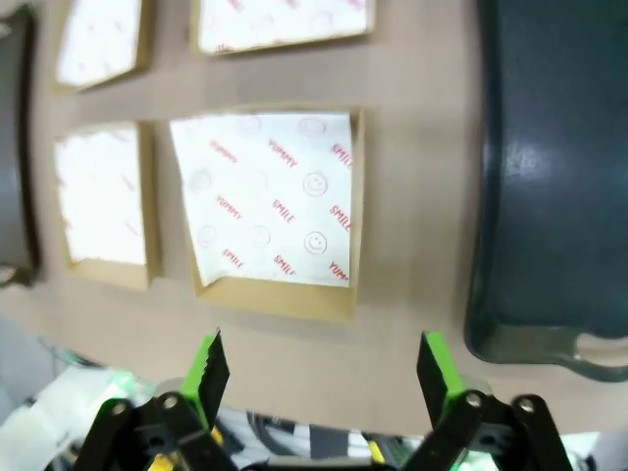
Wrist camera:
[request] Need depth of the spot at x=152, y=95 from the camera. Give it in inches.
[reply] 11 in
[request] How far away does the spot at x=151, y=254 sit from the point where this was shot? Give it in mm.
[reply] 292 mm
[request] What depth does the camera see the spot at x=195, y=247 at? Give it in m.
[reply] 0.27 m
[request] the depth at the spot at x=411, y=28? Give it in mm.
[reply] 208 mm
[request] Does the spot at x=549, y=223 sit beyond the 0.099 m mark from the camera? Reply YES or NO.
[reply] YES
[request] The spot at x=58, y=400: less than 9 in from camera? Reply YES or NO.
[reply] NO
